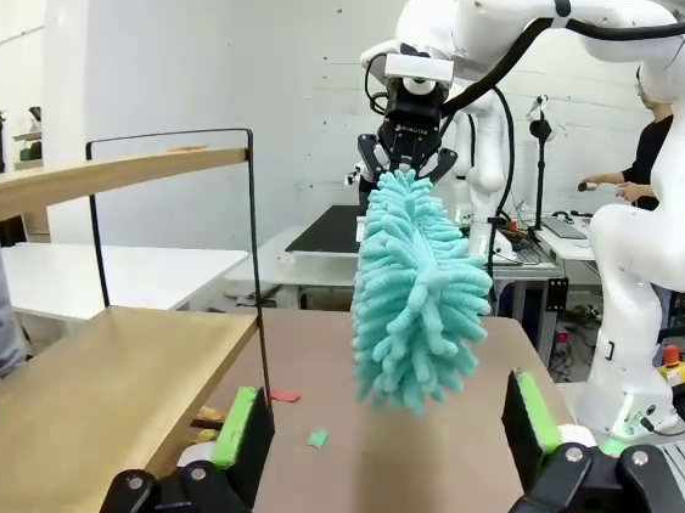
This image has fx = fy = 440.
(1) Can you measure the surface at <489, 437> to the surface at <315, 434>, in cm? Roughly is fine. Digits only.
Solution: 22
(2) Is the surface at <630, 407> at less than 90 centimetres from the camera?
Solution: Yes
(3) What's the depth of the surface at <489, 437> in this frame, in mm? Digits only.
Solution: 493
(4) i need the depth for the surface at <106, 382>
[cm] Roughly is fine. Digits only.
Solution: 33
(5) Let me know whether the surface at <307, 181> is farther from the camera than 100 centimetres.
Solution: Yes
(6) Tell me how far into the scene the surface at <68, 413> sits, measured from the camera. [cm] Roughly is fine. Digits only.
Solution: 28
